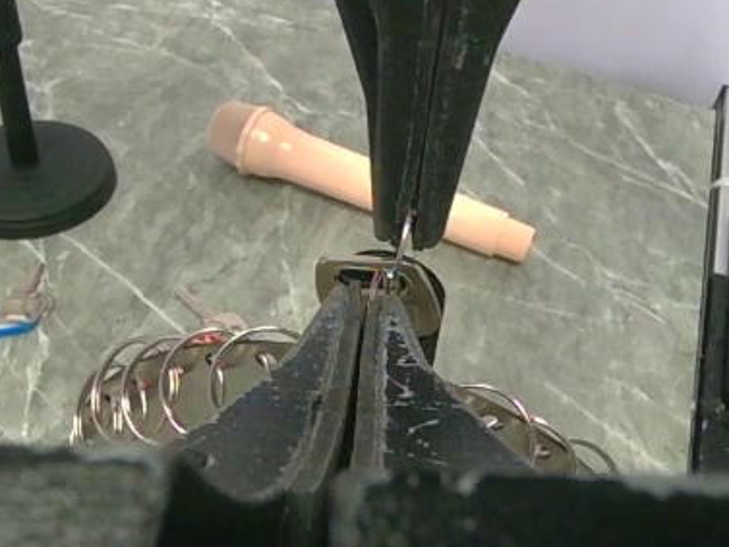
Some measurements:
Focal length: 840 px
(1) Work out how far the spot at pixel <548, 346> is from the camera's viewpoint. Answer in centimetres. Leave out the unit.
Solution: 51.0
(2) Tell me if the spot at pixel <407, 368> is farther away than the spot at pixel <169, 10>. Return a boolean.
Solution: false
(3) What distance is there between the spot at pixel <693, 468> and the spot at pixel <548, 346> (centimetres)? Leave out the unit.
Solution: 10.6
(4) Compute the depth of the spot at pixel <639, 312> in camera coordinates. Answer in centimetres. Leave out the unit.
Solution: 53.9
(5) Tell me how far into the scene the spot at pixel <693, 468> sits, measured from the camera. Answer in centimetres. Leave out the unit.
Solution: 46.2
